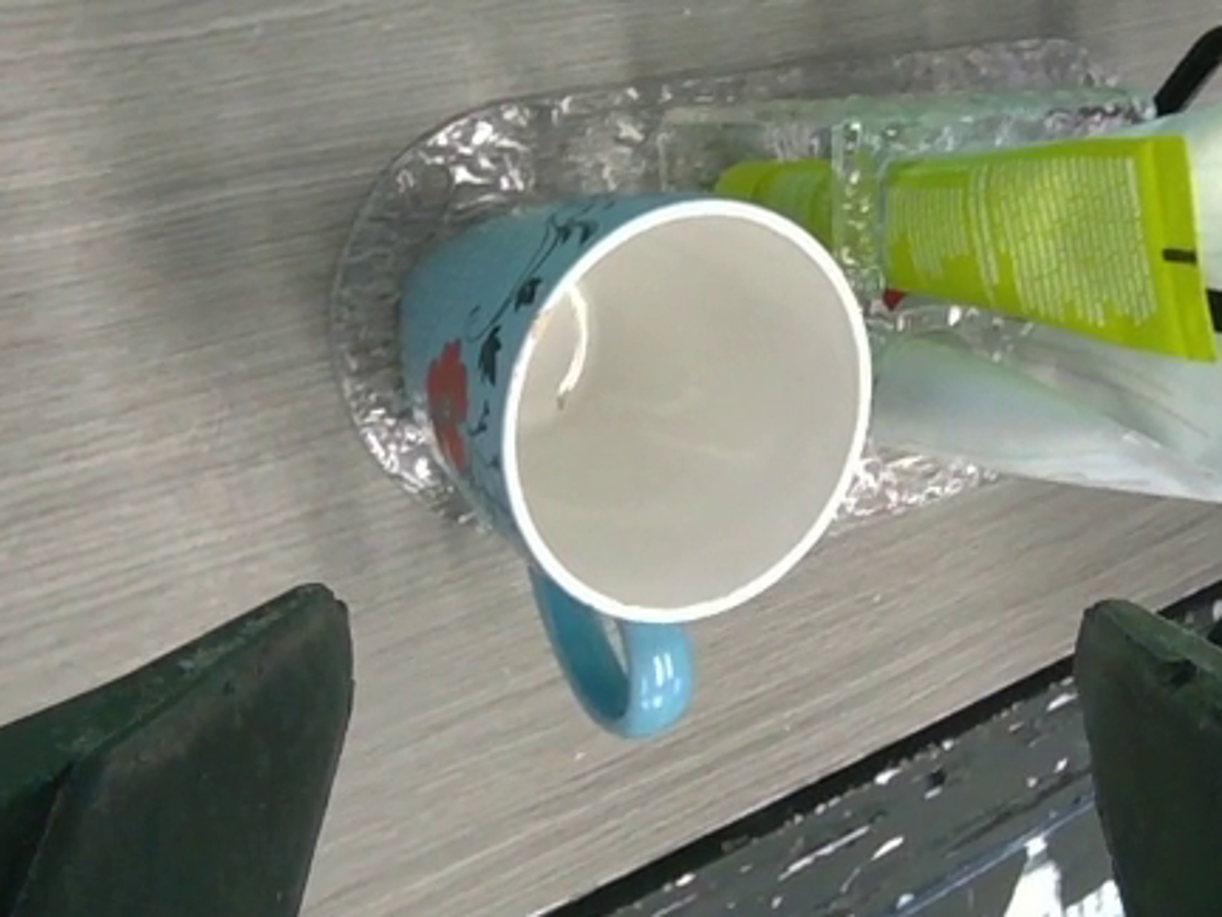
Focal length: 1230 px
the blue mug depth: 310 millimetres
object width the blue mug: 85 millimetres
